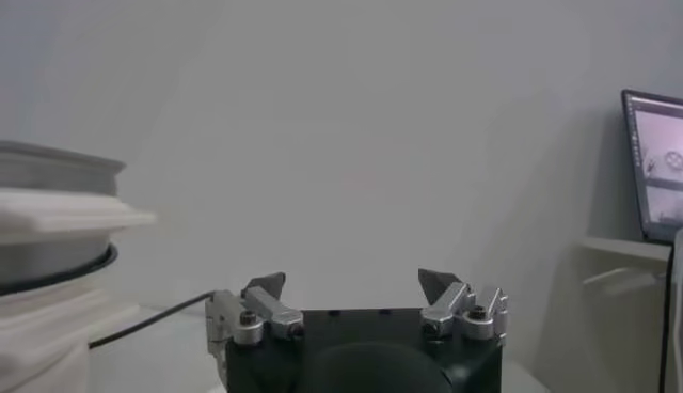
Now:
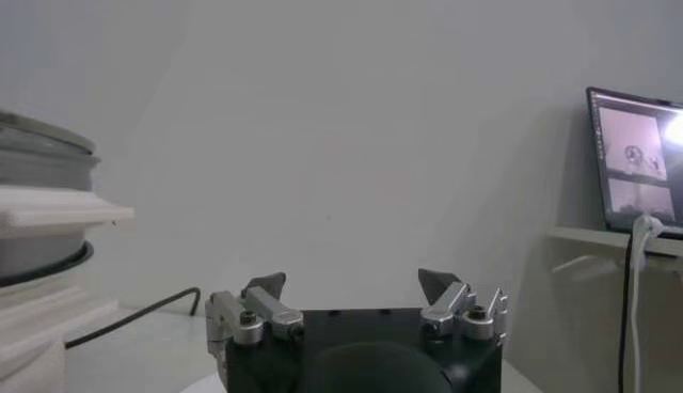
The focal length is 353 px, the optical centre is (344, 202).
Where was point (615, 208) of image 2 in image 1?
[653, 218]
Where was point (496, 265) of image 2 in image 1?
[523, 275]
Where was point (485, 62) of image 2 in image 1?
[512, 65]
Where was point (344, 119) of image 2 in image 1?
[366, 123]
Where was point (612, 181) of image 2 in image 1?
[649, 189]
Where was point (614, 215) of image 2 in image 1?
[652, 225]
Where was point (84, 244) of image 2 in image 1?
[109, 247]
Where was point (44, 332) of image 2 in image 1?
[68, 335]
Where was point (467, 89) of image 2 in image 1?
[494, 93]
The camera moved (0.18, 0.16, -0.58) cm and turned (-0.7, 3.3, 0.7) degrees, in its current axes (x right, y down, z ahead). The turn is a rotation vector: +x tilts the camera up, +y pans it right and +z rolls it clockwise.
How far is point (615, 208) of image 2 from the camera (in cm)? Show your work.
Same point in image 1: (653, 218)
Lens distortion: small
Without the rotation = (653, 218) rotated by (0.7, -3.3, -0.7) degrees = (619, 210)
Disparity in x = 619 - 615 = 4 px, too small to triangulate
Depth by eye ~ 52.4 cm
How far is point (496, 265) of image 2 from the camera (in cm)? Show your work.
Same point in image 1: (523, 275)
Lens distortion: small
Without the rotation = (523, 275) rotated by (0.7, -3.3, -0.7) degrees = (499, 267)
Disparity in x = 499 - 496 = 3 px, too small to triangulate
Depth by eye ~ 59.1 cm
